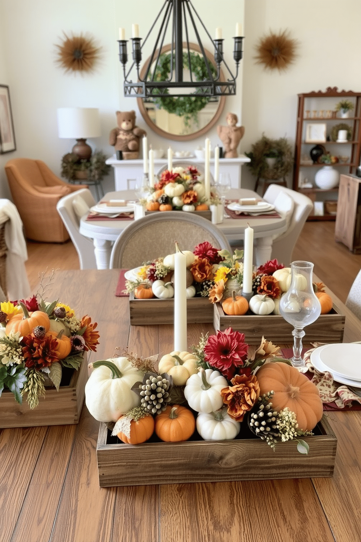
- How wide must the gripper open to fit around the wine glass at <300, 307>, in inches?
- 3.9in
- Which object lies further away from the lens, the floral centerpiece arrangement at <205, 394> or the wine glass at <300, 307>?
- the wine glass
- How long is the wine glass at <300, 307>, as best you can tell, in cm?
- 26.6cm
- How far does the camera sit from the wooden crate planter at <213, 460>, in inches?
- 60.6in
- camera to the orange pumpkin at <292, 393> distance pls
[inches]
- 61.5in
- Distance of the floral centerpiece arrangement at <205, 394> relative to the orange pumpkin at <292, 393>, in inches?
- 7.1in
